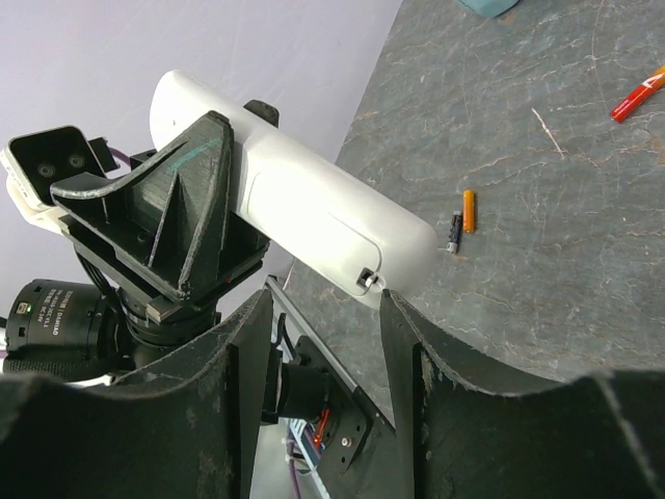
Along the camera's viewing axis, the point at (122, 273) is 20 cm out.
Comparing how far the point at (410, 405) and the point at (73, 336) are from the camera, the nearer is the point at (410, 405).
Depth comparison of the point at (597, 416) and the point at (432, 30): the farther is the point at (432, 30).
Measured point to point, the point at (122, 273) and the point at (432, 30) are 52 cm apart.
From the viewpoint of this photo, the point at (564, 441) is 4 cm away.
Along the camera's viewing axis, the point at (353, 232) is 15 cm out.
